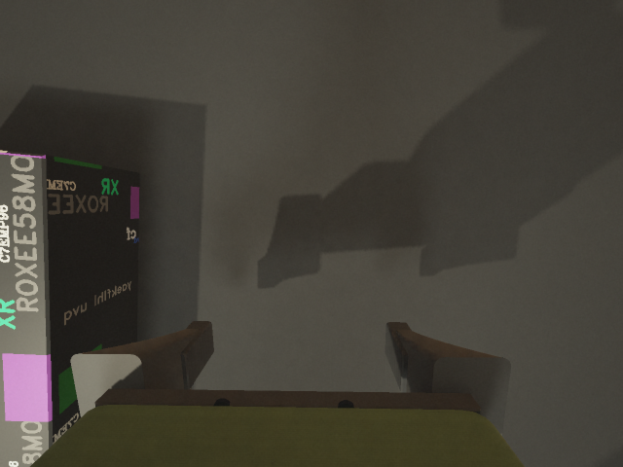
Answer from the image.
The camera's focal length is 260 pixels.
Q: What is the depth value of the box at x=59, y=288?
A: about 10.0 cm
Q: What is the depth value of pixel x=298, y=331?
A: about 16.3 cm
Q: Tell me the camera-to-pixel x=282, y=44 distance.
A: about 14.3 cm
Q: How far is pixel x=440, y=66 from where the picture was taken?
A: about 15.0 cm
